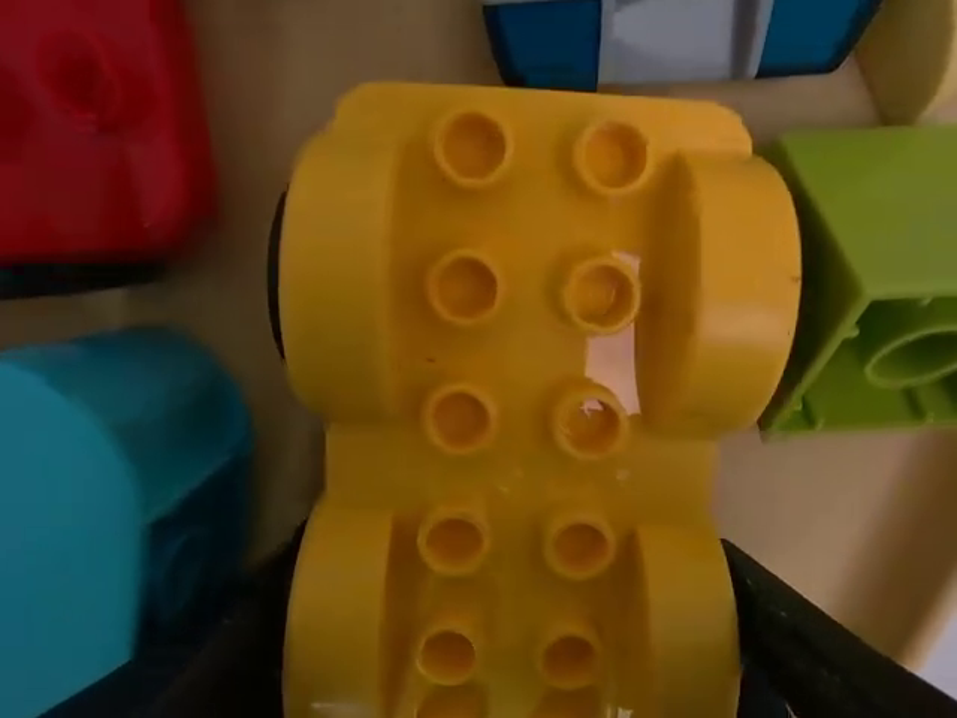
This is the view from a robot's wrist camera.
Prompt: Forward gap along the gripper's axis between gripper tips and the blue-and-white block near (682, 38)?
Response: Estimated 1.6 cm.

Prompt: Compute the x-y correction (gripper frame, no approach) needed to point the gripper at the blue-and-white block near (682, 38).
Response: Move the gripper 2.4 cm to the right and 7.8 cm up.

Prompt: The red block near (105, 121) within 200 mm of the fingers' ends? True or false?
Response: true

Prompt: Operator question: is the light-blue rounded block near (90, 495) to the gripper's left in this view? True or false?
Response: true

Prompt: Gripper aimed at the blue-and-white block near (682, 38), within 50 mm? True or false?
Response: false

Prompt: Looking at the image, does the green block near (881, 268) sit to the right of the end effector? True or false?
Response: true

